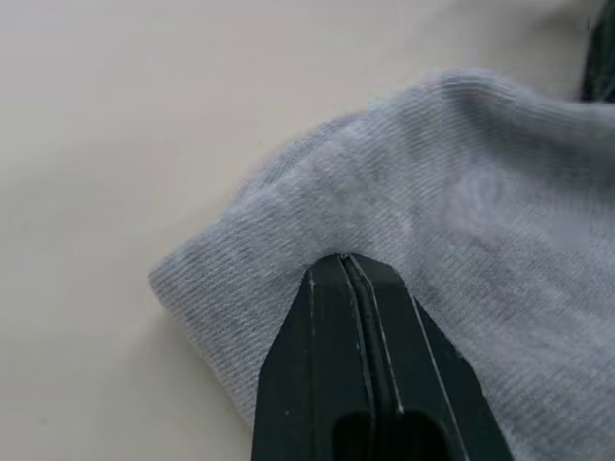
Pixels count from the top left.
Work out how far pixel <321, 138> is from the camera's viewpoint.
Close to 9.9 cm.
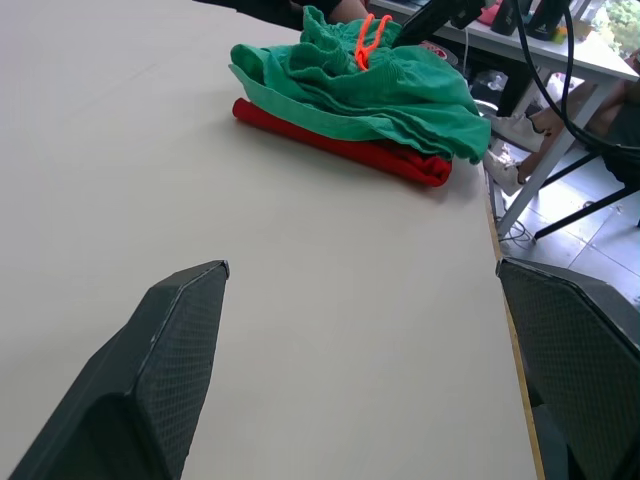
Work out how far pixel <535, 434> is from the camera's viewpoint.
Close to 20.3 cm.
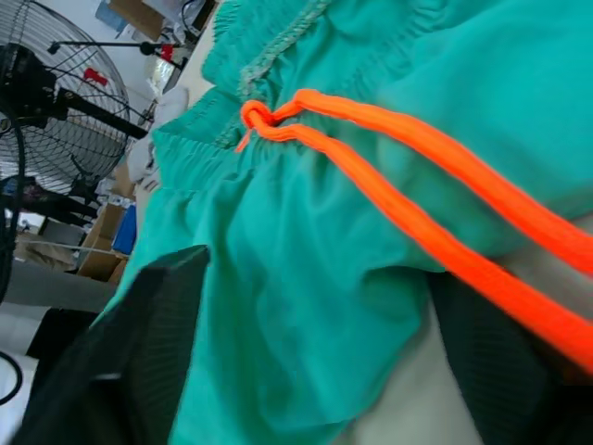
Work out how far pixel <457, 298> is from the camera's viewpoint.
Close to 6.9 cm.
